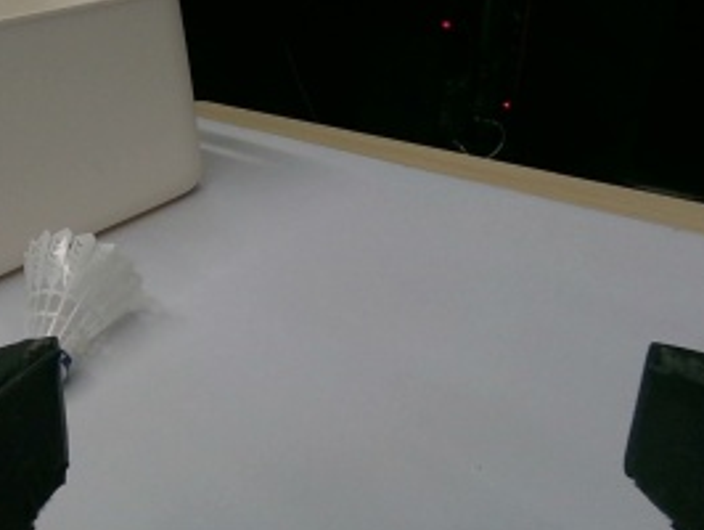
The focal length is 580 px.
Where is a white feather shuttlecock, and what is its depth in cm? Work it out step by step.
Location: (83, 279)
Edges: (26, 331), (112, 245)
Size in pixels = sqrt((112 - 26)^2 + (331 - 245)^2) = 122 px
Actual size ≈ 6.0 cm
Distance = focal length * actual size / size in pixels = 580 * 6.0 / 122 = 28.5 cm
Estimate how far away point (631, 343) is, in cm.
27.0
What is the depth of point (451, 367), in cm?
26.8
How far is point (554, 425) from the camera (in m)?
0.23
